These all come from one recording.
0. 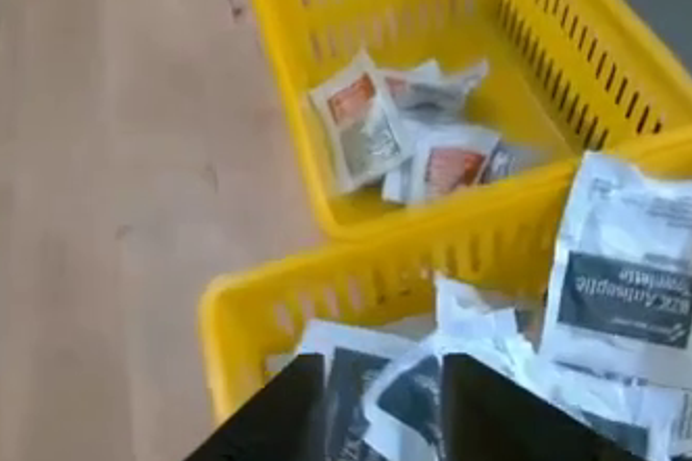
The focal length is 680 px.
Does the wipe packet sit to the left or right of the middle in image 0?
right

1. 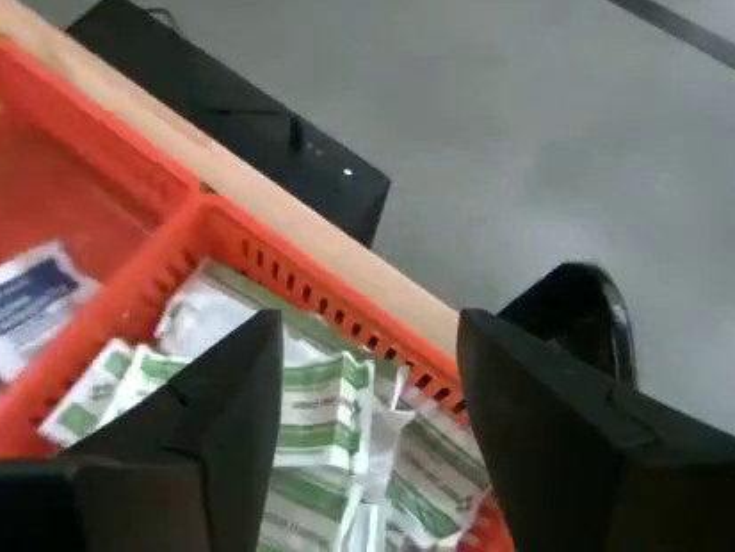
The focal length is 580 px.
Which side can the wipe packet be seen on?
left

